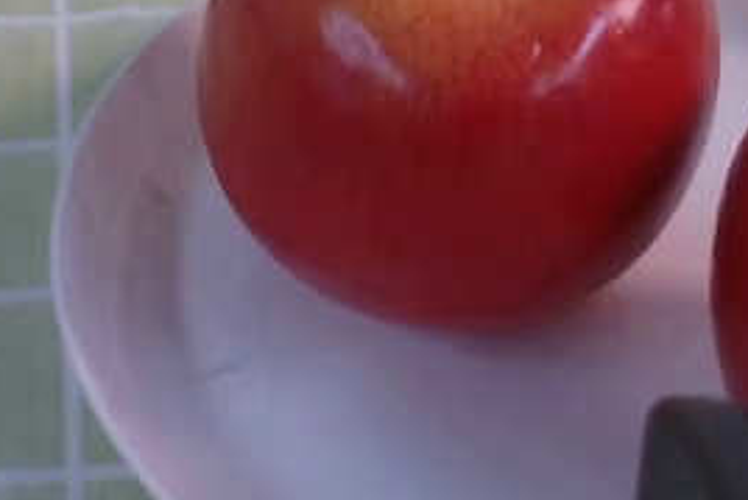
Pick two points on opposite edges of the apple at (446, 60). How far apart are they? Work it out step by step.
True span ≈ 7.7 cm
Opposite edges: (206, 0), (707, 125)
Span in pixels = √((707 − 206)² + (125 − 0)²) = 516 px
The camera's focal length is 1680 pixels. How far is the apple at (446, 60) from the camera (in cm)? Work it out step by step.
Depth = focal length × true span / span in pixels = 1680 × 7.7 / 516 = 25.1 cm
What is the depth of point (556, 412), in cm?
26.8
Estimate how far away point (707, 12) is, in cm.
25.2
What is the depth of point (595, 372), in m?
0.27
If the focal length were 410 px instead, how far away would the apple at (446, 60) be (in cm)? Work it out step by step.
Depth = focal length × true span / span in pixels = 410 × 7.7 / 516 = 6.1 cm
